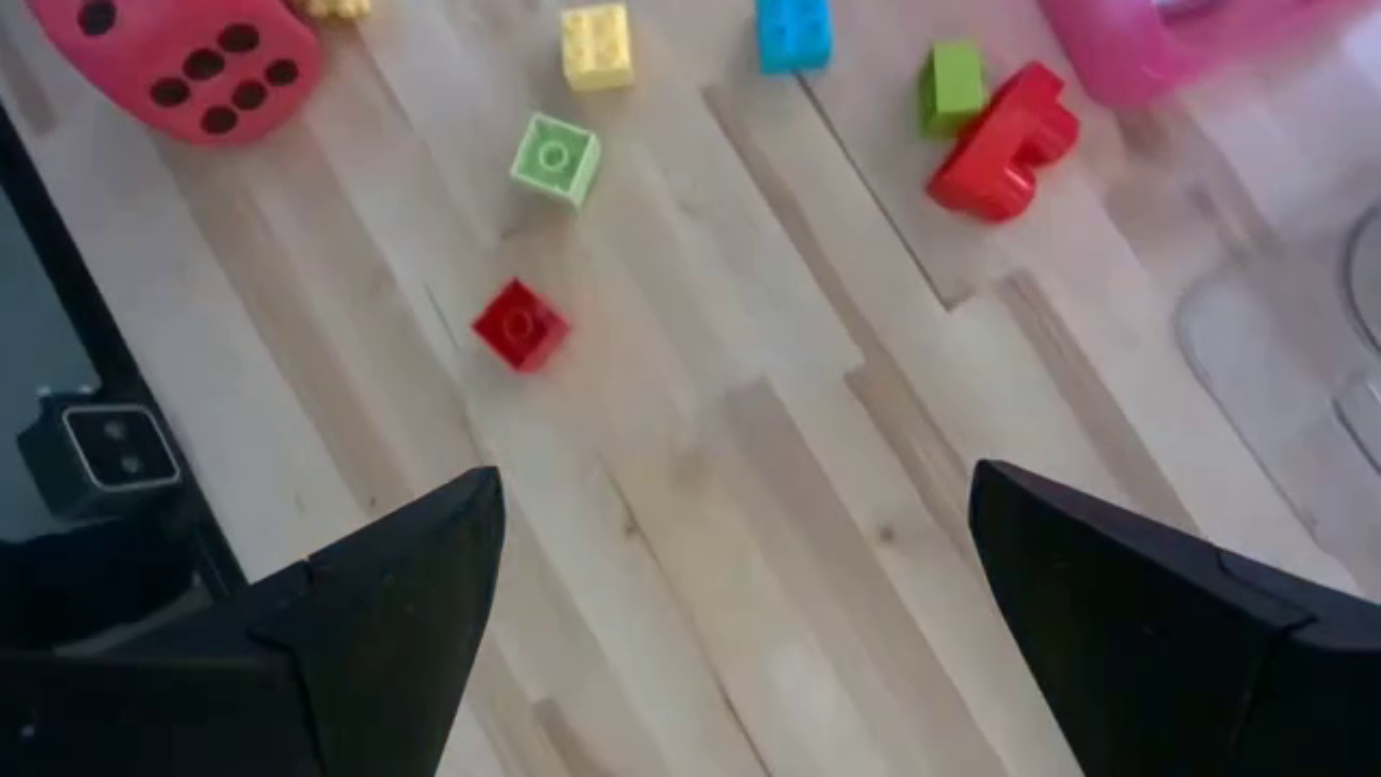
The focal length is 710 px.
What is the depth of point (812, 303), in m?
0.33
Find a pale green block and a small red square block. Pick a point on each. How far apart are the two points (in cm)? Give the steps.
Pale green block: pixel (557, 150), depth: about 32.8 cm
Small red square block: pixel (521, 324), depth: about 32.4 cm
Gap across the image: about 8.4 cm
Depth gap = 32.8 - 32.4 = 0.4 cm
Distance = sqrt(gap across the image^2 + depth gap^2) = sqrt(8.4^2 + 0.4^2) = 8.4 cm
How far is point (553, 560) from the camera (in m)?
0.34
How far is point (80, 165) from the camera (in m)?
0.37
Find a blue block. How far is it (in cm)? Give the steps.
Location: (780, 31)
Edge pixels: (758, 38), (831, 34)
Apparent size = sqrt((831 - 758)^2 + (38 - 34)^2) = 73 px
Physical size: about 3.3 cm
Depth = focal length * physical size / apparent size = 710 * 3.3 / 73 = 32.1 cm
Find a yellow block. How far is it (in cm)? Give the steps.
Location: (596, 44)
Edge pixels: (564, 50), (628, 44)
Apparent size = sqrt((628 - 564)^2 + (50 - 44)^2) = 64 px
Physical size: about 3.0 cm
Depth = focal length * physical size / apparent size = 710 * 3.0 / 64 = 33.3 cm
